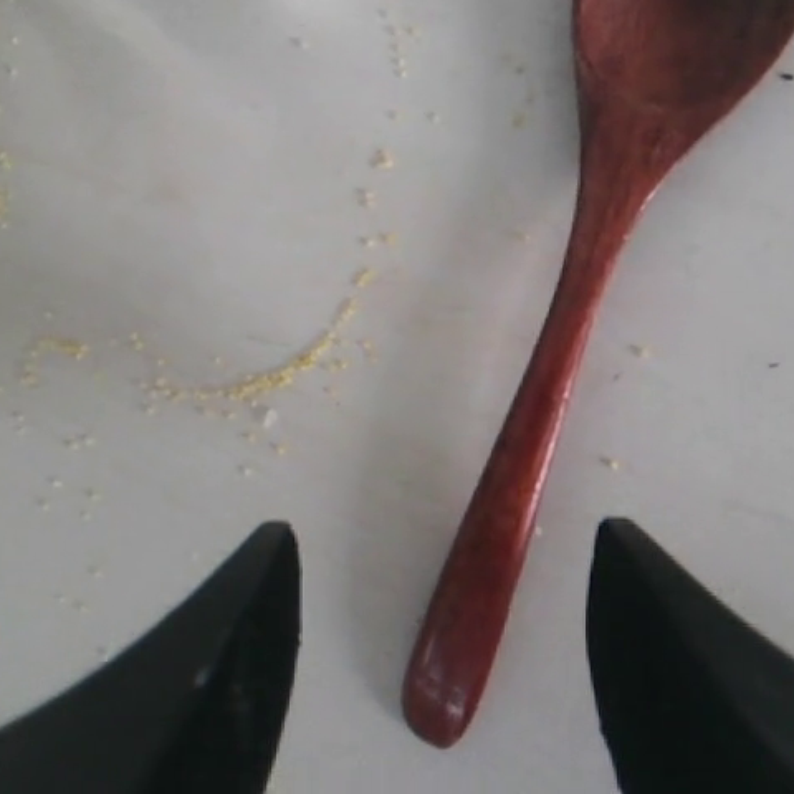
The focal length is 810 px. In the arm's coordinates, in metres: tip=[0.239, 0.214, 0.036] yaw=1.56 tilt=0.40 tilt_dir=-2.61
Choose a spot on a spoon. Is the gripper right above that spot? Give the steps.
Spoon: at (667, 66)
Spot straight below the gripper: (482, 525)
Offset right in the image ≈ 0.031 m
Offset up in the image ≈ 0.086 m
Image right, in the arm's axes = (cos(yaw), sin(yaw)) = (cos(1.56), sin(1.56)) = (0.011, 1.000)
Image up, in the arm's axes = (-sin(yaw), cos(yaw)) = (-1.000, 0.011)
Move = offset right · image right + offset up · image up = 0.031 · (0.011, 1.000) + 0.086 · (-1.000, 0.011) = (-0.086, 0.032) m
New position = tip + move = (0.239, 0.214) + (-0.086, 0.032) = (0.153, 0.246) m
Length of the move = √((-0.086)² + 0.032²) = 0.092 m
Lined up (within 0.02 m)? 0.092 ≥ 0.02, so no
